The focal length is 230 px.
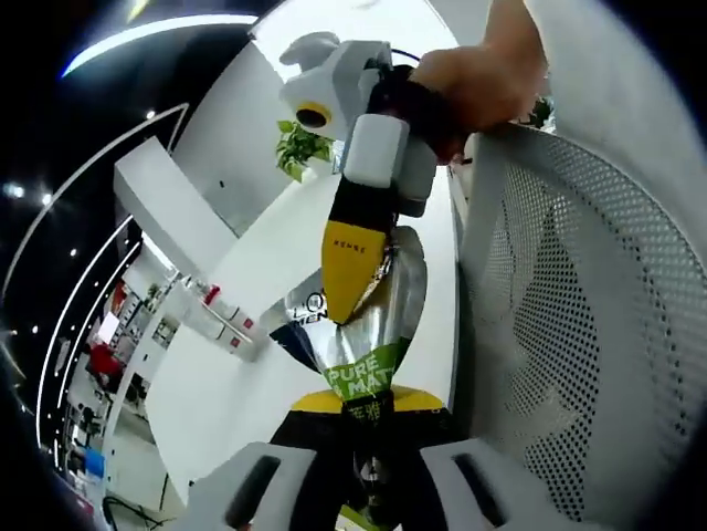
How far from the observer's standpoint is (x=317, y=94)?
0.105 metres

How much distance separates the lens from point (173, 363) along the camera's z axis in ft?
1.948

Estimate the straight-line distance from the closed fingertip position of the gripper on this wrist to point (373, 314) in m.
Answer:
0.041

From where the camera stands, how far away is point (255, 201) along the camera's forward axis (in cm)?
285.3

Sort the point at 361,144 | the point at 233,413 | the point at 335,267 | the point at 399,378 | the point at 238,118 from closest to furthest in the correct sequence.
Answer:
the point at 361,144, the point at 335,267, the point at 399,378, the point at 233,413, the point at 238,118

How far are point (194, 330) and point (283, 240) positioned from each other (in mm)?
452

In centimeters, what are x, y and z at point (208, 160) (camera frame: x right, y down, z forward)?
(-221.8, -169.4, 244.3)

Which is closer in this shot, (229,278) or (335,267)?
(335,267)

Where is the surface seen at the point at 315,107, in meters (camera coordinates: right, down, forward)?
(-0.031, -0.110, 0.117)

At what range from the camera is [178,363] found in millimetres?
566

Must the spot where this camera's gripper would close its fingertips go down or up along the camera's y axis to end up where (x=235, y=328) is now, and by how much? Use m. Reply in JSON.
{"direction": "down", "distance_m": 0.027}

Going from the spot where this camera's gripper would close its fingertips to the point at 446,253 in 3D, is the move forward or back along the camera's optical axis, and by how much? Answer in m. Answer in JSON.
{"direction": "forward", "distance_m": 0.176}

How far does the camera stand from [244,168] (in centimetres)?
250.0

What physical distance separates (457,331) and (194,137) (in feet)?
12.429

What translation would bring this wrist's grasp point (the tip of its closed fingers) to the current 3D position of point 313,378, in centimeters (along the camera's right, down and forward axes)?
(-6.2, 7.3, 14.6)

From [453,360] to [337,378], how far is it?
14.8cm

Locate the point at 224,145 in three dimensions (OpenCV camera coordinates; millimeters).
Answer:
(-1822, -1758, 2267)

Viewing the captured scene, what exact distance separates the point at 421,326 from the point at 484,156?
185 millimetres

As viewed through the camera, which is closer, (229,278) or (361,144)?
(361,144)

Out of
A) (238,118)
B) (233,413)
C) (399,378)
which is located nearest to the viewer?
(399,378)

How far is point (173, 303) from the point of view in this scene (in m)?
0.279

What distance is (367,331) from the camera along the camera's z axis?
0.339ft

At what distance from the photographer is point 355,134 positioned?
83 millimetres

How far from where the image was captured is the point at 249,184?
266.3cm

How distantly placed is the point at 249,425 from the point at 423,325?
0.283 metres

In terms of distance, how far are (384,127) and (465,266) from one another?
224 mm
